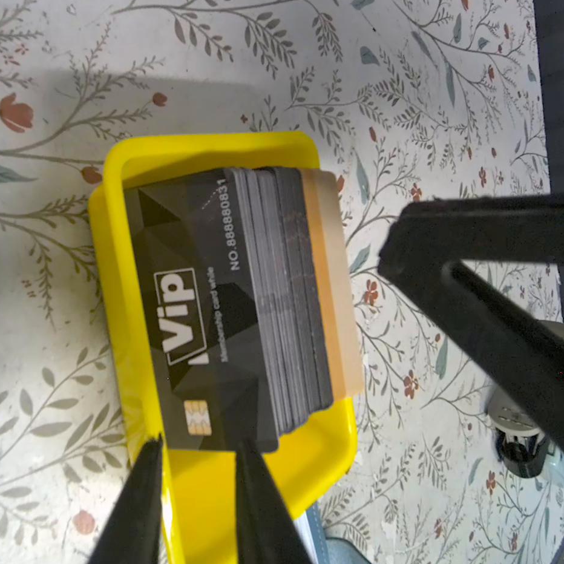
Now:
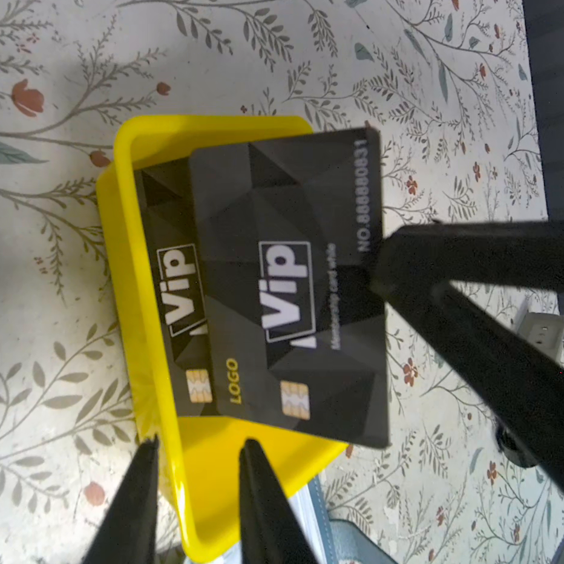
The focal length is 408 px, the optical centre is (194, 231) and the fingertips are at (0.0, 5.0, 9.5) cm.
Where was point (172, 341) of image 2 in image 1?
[169, 368]
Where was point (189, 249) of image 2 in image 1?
[187, 273]
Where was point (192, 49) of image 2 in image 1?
[190, 57]
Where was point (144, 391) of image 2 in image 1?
[136, 416]
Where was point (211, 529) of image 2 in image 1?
out of view
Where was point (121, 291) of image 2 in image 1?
[112, 313]
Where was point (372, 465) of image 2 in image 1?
[370, 480]
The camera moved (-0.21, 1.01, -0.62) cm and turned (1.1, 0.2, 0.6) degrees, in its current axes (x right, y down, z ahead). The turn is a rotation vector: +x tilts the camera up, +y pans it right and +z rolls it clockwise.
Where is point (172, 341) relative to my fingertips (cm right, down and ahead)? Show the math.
Match in image 1: (169, 368)
Lens distortion: small
Corrected for the turn = (169, 368) rotated by (-1.1, -0.2, -0.6) degrees = (169, 377)
Parallax in y = 377 - 341 = 36 px
Pixels from centre = 377 - 231 = 146 px
Depth = (focal length · move down - pixels from centre · move ahead) / parallax = (408 · 1.01 - 146 · (-0.62)) / 36 = (412.08 - (-90.52)) / 36 = 502.6 / 36 = 14.0 cm
Right of the camera ≈ -0.8 cm
Down from the camera ≈ 3.5 cm
From the fingertips = (right, down, depth) - fingertips = (-0.8, 3.5, 14.0) - (0.0, 5.0, 9.5) = (-0.8, -1.5, 4.5) cm
Between the fingers? no
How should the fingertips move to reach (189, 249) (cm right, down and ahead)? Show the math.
Match in image 1: (187, 273)
Lens distortion: small
Corrected for the turn = (187, 273) rotated by (-1.1, -0.2, -0.6) degrees = (186, 281)
Parallax in y = 281 - 249 = 32 px
Pixels from centre = 281 - 231 = 50 px
Depth = (focal length · move down - pixels from centre · move ahead) / parallax = (408 · 1.01 - 50 · (-0.62)) / 32 = (412.08 - (-31)) / 32 = 443.08 / 32 = 13.8 cm
Right of the camera = (x - centre x) · depth / focal length = (189 - 194) · 13.8 / 408 = -0.2 cm
Down from the camera = (y - centre y) · depth / focal length = (249 - 231) · 13.8 / 408 = 0.6 cm
From the fingertips = (right, down, depth) - fingertips = (-0.2, 0.6, 13.8) - (0.0, 5.0, 9.5) = (-0.2, -4.4, 4.3) cm
Between the fingers? no
